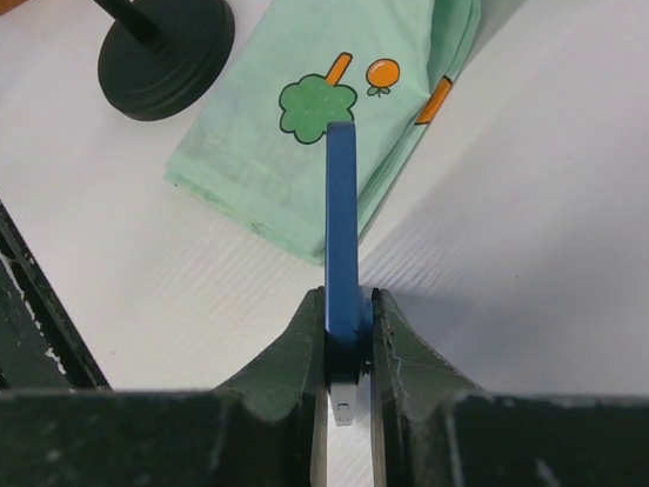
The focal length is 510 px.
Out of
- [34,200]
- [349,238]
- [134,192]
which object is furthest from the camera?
[34,200]

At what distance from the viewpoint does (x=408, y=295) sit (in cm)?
25.3

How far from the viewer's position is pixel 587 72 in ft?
0.813

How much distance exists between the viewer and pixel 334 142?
0.428 ft

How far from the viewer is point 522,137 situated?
0.252 meters

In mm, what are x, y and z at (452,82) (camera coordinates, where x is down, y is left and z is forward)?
(-89, -71, 276)

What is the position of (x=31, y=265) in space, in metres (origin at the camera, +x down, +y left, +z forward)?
(0.016, 0.211, 0.379)

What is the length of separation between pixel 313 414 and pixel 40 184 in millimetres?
397

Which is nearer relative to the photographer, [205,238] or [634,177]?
[634,177]

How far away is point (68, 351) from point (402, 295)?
0.226 meters

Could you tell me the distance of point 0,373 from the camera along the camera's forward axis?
0.356m

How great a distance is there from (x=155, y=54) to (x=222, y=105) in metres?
0.077

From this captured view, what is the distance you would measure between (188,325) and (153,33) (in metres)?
0.211

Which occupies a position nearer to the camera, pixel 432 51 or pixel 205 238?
pixel 432 51

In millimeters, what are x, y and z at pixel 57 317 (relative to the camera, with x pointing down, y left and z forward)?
(49, 179, 352)

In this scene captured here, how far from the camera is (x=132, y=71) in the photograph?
0.371 m

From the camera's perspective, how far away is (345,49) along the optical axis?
0.999 feet

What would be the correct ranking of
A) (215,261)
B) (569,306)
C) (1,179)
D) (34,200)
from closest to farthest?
(569,306) → (215,261) → (34,200) → (1,179)

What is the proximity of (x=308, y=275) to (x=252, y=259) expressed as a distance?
0.039 metres

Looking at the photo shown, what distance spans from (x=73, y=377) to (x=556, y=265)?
0.294 meters

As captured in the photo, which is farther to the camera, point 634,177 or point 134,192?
point 134,192

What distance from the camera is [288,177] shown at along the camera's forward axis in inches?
11.56

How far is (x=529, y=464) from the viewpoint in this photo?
31mm
